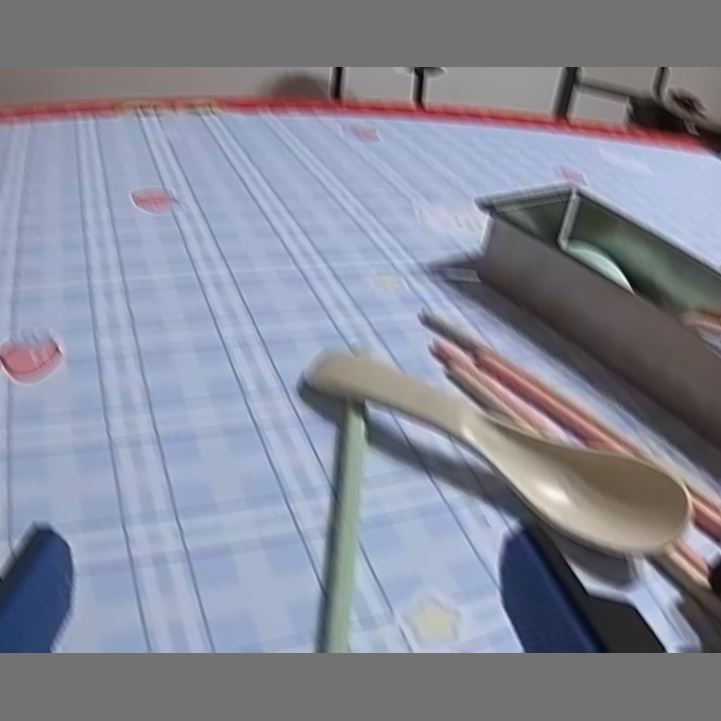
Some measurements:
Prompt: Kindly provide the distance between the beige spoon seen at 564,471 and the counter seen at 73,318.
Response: 20.4 centimeters

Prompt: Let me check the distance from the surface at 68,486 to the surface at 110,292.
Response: 11.8 centimeters

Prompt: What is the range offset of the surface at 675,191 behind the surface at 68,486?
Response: 39.0 centimeters

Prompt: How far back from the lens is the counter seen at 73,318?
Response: 26.5 centimeters

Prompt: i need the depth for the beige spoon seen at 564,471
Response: 22.6 centimeters

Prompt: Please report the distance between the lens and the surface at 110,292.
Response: 28.5 centimeters

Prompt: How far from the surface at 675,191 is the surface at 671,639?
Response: 51.2 centimeters

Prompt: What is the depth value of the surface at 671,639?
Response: 18.3 centimeters

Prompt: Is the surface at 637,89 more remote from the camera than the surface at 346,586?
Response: yes

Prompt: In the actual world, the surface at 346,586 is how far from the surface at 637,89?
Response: 185.7 centimeters

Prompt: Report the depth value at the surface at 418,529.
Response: 20.7 centimeters

